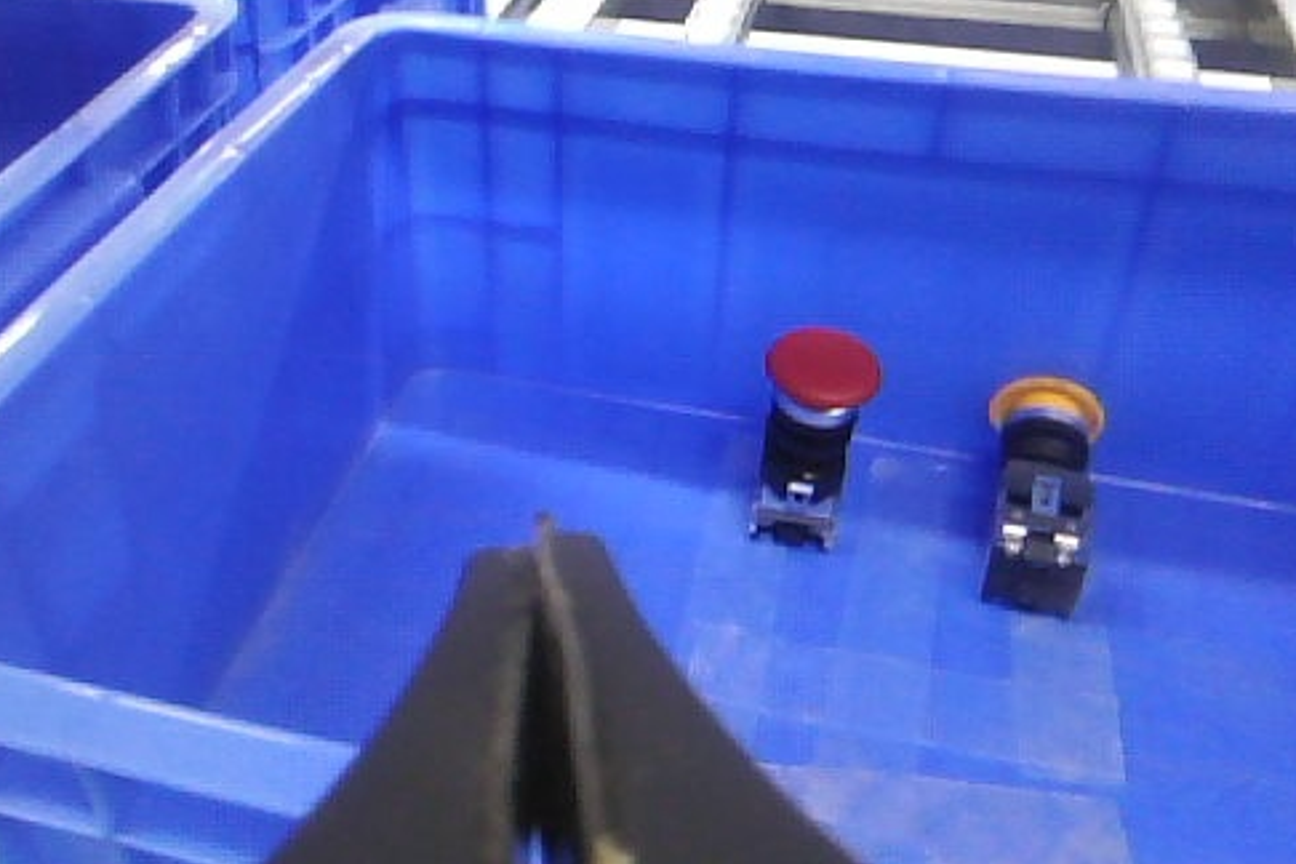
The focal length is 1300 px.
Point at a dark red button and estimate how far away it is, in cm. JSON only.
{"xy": [825, 366], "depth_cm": 42.7}
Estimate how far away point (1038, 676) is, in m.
0.411
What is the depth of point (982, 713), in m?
0.401
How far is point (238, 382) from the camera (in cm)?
39.9
